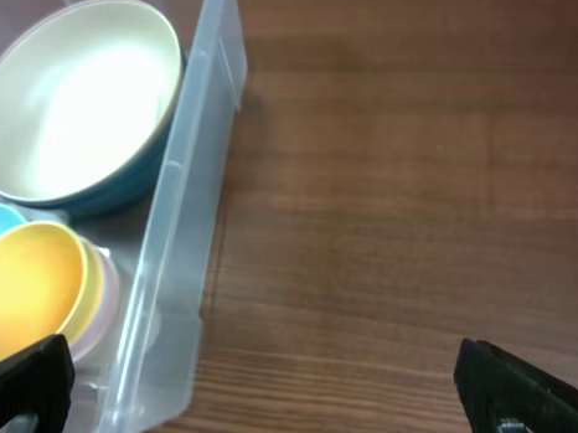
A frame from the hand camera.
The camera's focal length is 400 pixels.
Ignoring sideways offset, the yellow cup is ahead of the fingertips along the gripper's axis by 108 mm.
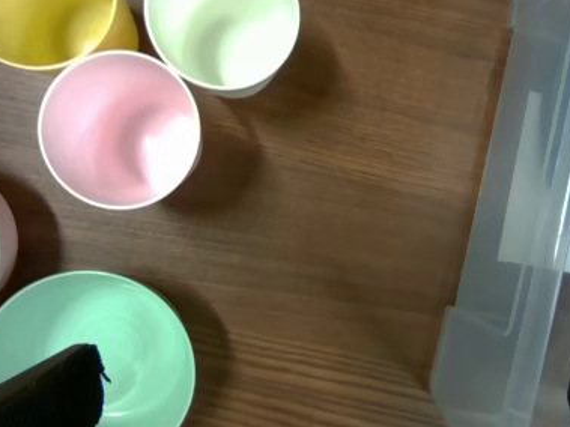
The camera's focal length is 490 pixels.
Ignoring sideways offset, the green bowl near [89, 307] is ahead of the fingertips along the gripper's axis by 178 mm.
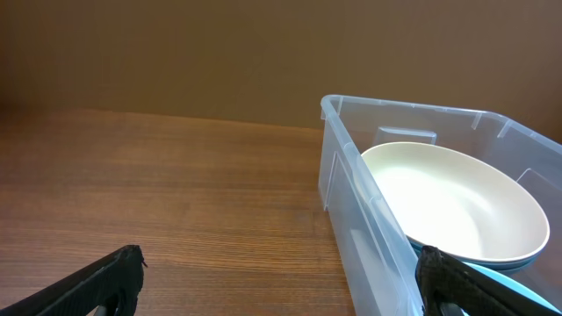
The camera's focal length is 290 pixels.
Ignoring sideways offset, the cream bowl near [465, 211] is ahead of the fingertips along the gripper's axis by 223 mm.
